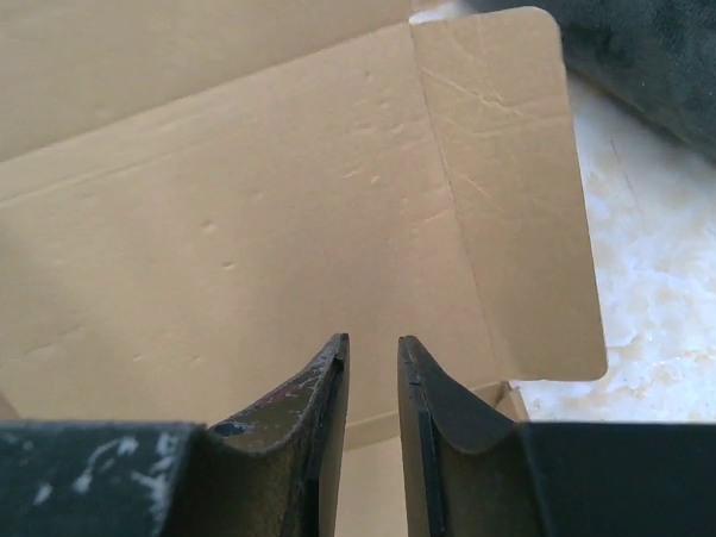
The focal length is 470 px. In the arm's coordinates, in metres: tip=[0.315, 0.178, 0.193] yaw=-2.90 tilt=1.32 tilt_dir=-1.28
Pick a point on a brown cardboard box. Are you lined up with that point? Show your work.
Brown cardboard box: pixel (242, 181)
Going straight down, the gripper lands at: (425, 433)
Gap right in the picture ≈ -0.060 m
Gap up in the picture ≈ 0.086 m
Picture right, in the arm's axes = (cos(yaw), sin(yaw)) = (cos(-2.90), sin(-2.90)) = (-0.971, -0.239)
Picture up, in the arm's axes = (-sin(yaw), cos(yaw)) = (0.239, -0.971)
Move = gap right × picture right + gap up × picture up = -0.060 × (-0.971, -0.239) + 0.086 × (0.239, -0.971) = (0.079, -0.069) m
New position = tip + move = (0.315, 0.178) + (0.079, -0.069) = (0.394, 0.109) m
Distance to move = √(0.079² + (-0.069)²) = 0.105 m
Lined up (within 0.02 m)? 0.105 ≥ 0.02, so no
